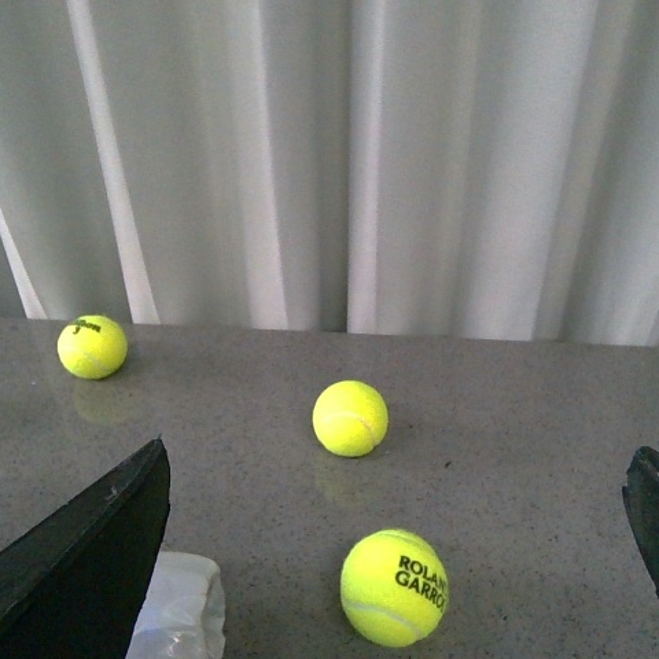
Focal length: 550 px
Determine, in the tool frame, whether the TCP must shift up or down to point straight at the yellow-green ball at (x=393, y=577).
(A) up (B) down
B
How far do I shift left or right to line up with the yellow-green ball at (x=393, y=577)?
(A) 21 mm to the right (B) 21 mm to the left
A
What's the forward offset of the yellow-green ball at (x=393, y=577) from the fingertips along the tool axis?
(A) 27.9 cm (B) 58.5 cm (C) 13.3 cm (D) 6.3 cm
C
